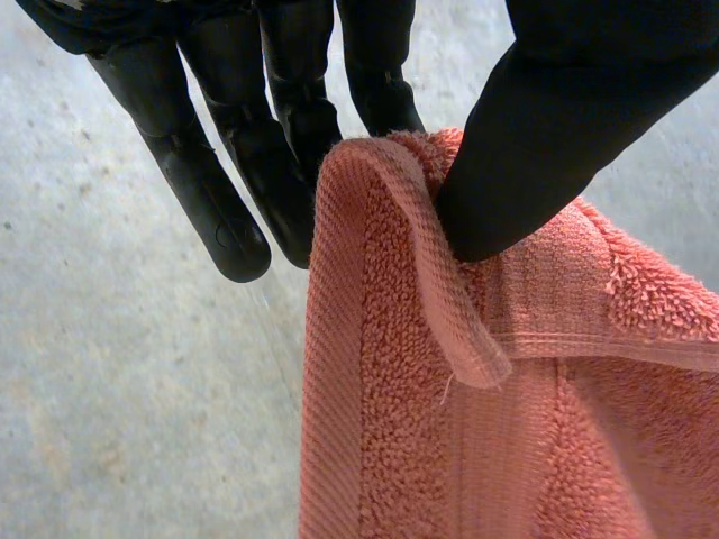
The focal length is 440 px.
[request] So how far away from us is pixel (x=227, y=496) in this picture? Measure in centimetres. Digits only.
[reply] 58.6
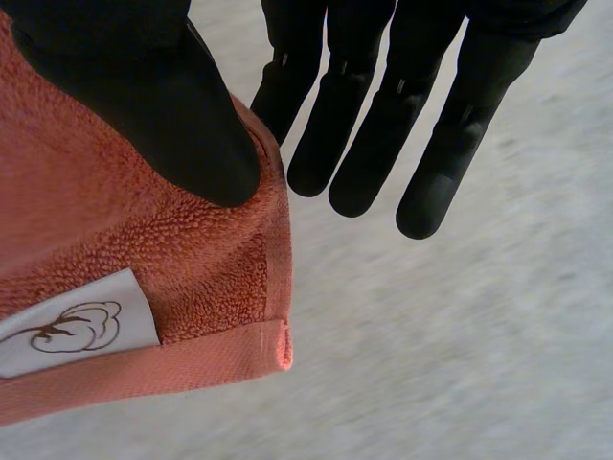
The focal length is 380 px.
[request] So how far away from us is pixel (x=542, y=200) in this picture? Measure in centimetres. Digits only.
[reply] 63.6
